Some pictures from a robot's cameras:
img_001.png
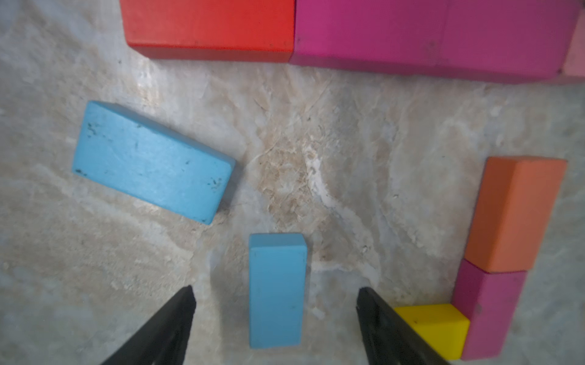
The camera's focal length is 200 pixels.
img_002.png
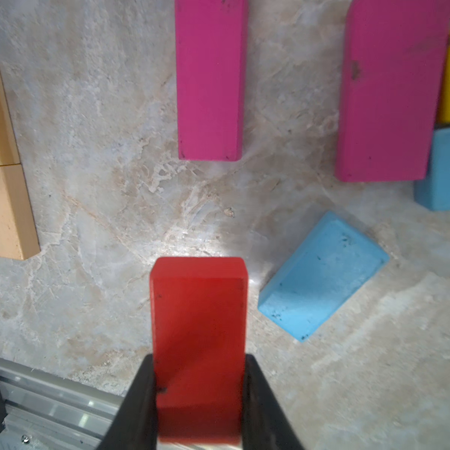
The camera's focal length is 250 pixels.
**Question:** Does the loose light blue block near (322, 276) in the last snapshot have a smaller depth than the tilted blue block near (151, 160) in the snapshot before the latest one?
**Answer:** no

